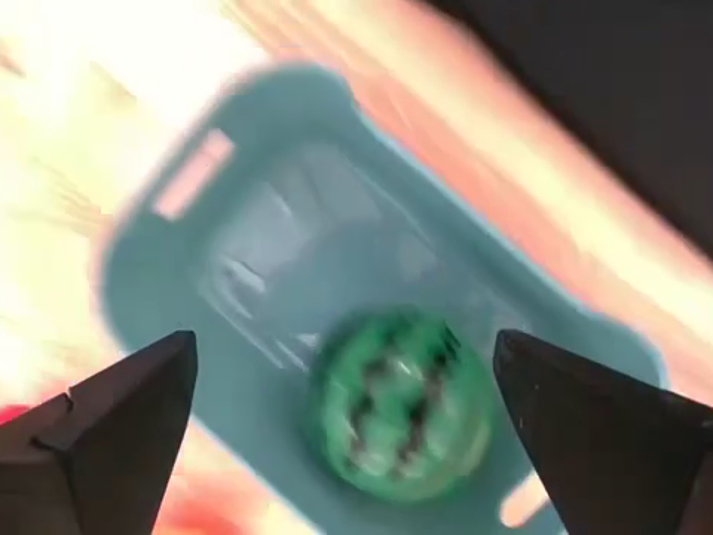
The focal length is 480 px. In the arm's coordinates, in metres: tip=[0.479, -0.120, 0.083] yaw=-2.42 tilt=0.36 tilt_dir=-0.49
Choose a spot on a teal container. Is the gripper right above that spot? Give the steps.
Teal container: at (291, 229)
Spot straight below the gripper: (361, 317)
Gap right in the image: about -0.028 m
Gap up in the image: about 0.036 m
Image right, in the arm's axes = (cos(yaw), sin(yaw)) = (cos(-2.42), sin(-2.42)) = (-0.751, -0.661)
Image up, in the arm's axes = (-sin(yaw), cos(yaw)) = (0.661, -0.751)
Move = gap right * image right + gap up * image up = -0.028 * (-0.751, -0.661) + 0.036 * (0.661, -0.751) = (0.045, -0.009) m
Goal = tip + move = (0.479, -0.120) + (0.045, -0.009) = (0.524, -0.129) m
Distance to move = sqrt(0.045^2 + (-0.009)^2) = 0.046 m
Lined up (within 0.02 m)? 0.046 >= 0.02, so no
